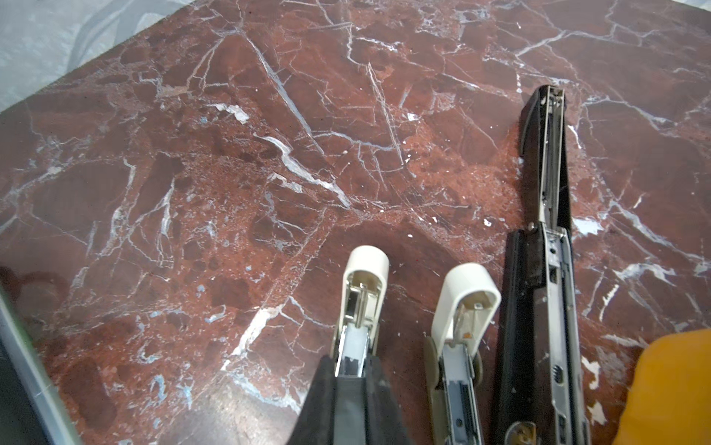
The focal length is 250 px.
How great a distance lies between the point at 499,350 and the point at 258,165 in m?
0.24

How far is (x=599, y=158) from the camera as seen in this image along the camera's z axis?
0.746 feet

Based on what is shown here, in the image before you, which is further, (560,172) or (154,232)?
(154,232)

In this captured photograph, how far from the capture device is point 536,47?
0.962 feet

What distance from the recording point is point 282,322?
18.2cm

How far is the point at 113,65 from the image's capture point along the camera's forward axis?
31.2 cm

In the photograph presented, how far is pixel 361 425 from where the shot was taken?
6.8 centimetres

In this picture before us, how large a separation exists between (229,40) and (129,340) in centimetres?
33.3

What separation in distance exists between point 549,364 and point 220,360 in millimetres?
202

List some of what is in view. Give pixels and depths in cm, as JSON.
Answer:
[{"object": "cream mini stapler", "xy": [363, 293], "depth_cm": 13.7}]

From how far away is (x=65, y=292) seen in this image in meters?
0.20

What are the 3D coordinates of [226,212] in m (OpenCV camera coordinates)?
(-0.105, -0.009, 0.221)

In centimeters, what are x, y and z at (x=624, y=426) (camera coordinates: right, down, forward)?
(15.8, 10.7, 14.2)

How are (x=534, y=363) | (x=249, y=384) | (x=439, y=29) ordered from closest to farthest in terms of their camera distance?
(x=534, y=363) → (x=249, y=384) → (x=439, y=29)

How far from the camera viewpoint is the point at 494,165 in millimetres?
229

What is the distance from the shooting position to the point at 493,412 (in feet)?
0.50

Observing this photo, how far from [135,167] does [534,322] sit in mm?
353

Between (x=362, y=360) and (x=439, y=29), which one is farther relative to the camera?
(x=439, y=29)
